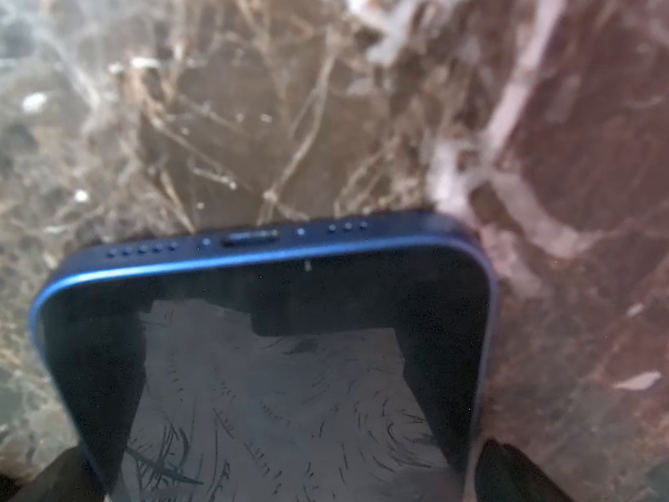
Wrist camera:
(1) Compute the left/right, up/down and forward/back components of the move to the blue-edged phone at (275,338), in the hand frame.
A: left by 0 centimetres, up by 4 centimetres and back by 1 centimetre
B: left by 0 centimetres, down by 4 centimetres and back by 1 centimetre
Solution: A
